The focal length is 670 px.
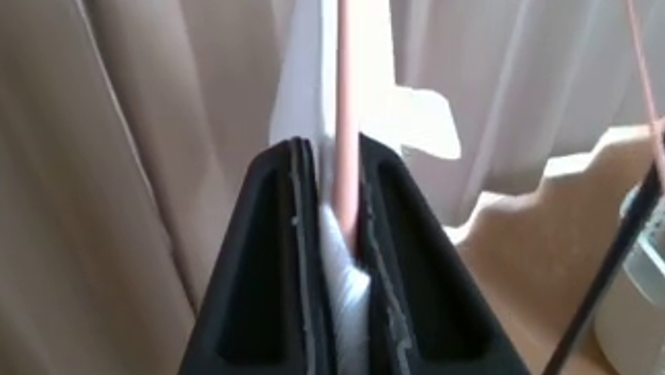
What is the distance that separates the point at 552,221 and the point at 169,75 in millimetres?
1074

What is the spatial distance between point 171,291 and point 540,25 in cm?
76.3

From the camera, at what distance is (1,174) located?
76.1 cm

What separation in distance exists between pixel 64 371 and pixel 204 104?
543 millimetres

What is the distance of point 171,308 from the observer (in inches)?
44.17

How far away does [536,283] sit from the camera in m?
1.475

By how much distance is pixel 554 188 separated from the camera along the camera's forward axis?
5.413 feet

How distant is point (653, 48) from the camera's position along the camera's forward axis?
1.457 metres

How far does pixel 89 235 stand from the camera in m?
0.904

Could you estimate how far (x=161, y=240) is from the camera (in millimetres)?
986

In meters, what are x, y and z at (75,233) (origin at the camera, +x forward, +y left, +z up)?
(0.887, 0.351, -0.064)

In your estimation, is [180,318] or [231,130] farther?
[180,318]

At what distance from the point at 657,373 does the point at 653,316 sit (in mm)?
152

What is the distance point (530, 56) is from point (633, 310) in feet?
1.543

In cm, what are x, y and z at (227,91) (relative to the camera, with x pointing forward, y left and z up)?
(87.1, 13.8, 12.5)

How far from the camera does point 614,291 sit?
47.93 inches

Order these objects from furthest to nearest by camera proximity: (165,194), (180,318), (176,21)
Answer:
(180,318) > (165,194) > (176,21)

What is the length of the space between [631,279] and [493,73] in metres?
0.411

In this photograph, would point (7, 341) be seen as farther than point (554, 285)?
No

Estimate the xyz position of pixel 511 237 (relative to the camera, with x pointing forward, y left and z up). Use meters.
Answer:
(1.557, -0.405, -0.115)

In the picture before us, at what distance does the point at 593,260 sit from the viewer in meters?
1.511

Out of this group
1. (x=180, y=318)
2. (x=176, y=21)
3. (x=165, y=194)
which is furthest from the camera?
(x=180, y=318)

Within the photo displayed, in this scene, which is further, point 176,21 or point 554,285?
point 554,285
